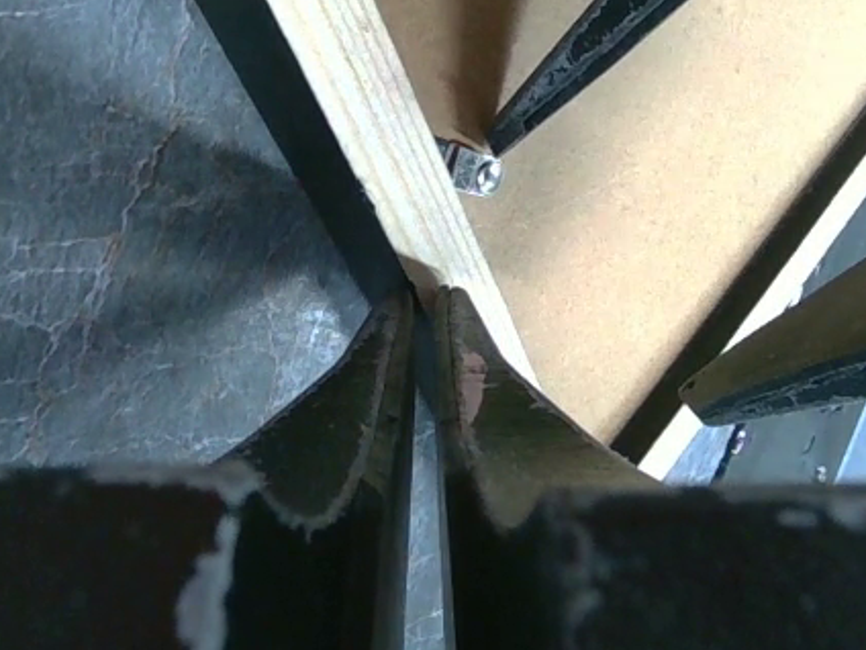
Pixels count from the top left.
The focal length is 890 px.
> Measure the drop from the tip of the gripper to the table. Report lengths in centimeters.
1.7 cm
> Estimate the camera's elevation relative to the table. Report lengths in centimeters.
11.6 cm
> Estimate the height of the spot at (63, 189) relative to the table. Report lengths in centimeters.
0.0 cm
